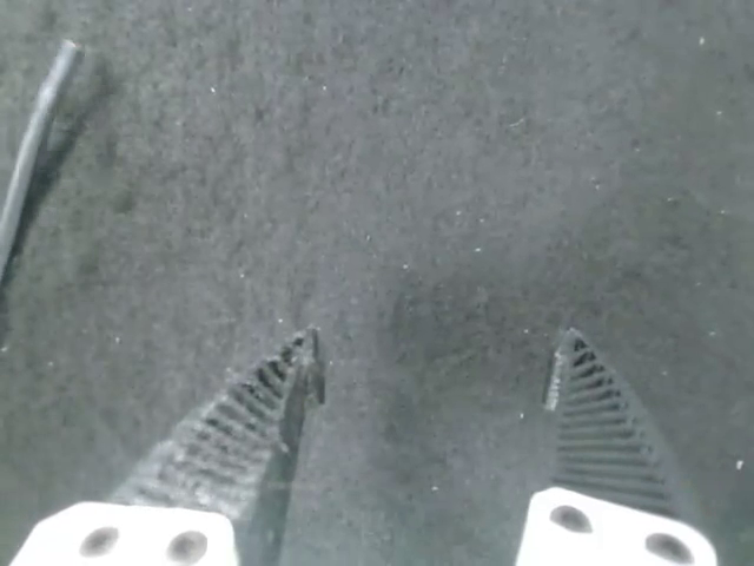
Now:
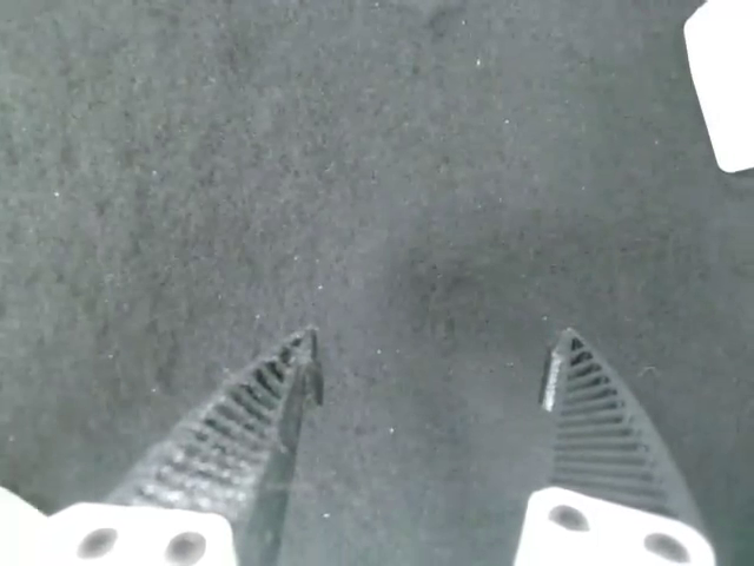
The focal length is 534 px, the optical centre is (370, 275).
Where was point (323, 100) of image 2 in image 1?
[524, 46]
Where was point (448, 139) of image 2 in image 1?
[652, 118]
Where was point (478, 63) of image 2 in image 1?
[703, 42]
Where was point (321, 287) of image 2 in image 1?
[479, 249]
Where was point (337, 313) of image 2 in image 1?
[491, 280]
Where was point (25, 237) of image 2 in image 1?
[170, 129]
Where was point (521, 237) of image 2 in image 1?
[709, 241]
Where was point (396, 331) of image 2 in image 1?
[551, 314]
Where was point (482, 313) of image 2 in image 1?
[649, 313]
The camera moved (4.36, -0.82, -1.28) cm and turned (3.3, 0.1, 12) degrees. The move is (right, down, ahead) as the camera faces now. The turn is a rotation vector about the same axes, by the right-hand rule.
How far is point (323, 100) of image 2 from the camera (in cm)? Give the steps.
Match in image 1: (524, 46)
Lens distortion: small
With the camera's turn undone = (524, 46) rotated by (-3.3, -0.1, -12) degrees = (473, 55)
Shift in x = 473 - 323 = 150 px
Pixels from centre = 473 - 370 = 103 px
Depth = (focal length * move right - pixels from centre * move ahead) / shift = (534 * 4.36 - 103 * (-1.28)) / 150 = (2328.24 - (-131.84)) / 150 = 2460.08 / 150 = 16.4 cm
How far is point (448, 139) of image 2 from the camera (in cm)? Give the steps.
Match in image 1: (652, 118)
Lens distortion: small
With the camera's turn undone = (652, 118) rotated by (-3.3, -0.1, -12) degrees = (611, 97)
Shift in x = 611 - 448 = 163 px
Pixels from centre = 611 - 370 = 241 px
Depth = (focal length * move right - pixels from centre * move ahead) / shift = (534 * 4.36 - 241 * (-1.28)) / 163 = (2328.24 - (-308.48)) / 163 = 2636.72 / 163 = 16.2 cm
